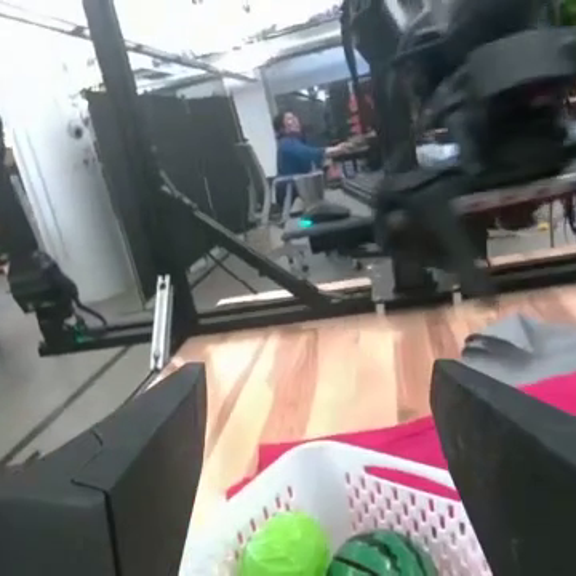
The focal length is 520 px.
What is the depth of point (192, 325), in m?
0.826
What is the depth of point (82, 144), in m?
3.904
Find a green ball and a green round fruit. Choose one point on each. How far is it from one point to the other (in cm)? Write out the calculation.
Green ball: at (288, 546), depth ≈ 26.9 cm
Green round fruit: at (381, 552), depth ≈ 26.6 cm
Offset across the image ≈ 4.8 cm
Depth offset = 26.9 - 26.6 = 0.3 cm
Total distance = √(offset across the image² + depth offset²) = √(4.8² + 0.3²) = 4.8 cm
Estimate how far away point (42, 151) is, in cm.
381.0
